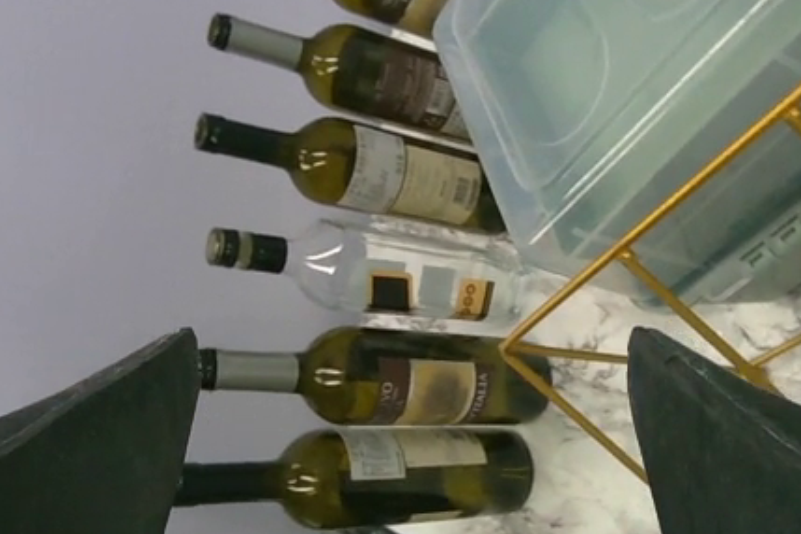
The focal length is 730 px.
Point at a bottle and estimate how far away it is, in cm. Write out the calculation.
Position in the image: (361, 71)
Edge pixels: (331, 107), (354, 26)
Size in the image = √((354 - 331)² + (107 - 26)²) = 84 px
Actual size ≈ 6.9 cm
Depth = focal length × actual size / size in the image = 730 × 6.9 / 84 = 60.0 cm
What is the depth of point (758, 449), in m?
0.085
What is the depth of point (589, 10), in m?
0.334
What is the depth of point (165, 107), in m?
0.824
